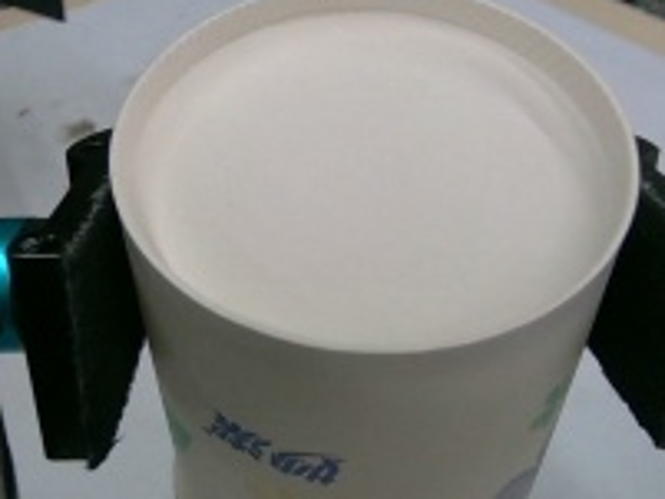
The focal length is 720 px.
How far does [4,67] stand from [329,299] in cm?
50.4

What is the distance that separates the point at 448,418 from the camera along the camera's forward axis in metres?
0.07

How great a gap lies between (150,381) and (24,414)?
5.2cm

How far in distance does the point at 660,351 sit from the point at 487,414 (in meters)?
0.02

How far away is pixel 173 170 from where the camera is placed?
82 millimetres

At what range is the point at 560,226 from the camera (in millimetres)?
80

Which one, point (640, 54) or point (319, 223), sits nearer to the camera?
point (319, 223)

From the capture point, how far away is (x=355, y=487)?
8.3 centimetres

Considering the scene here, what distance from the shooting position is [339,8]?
9.8 centimetres

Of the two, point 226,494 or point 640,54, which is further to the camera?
point 640,54

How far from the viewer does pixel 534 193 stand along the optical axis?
8.2 cm

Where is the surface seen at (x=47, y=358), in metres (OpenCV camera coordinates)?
(-0.031, 0.012, 0.078)

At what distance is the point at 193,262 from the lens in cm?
7.5

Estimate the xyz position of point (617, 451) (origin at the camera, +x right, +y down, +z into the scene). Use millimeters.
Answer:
(104, 74, 273)

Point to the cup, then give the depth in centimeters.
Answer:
[375,199], 8.1 centimeters

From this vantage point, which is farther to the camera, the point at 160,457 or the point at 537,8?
the point at 537,8

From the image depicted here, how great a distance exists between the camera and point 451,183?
0.08 metres
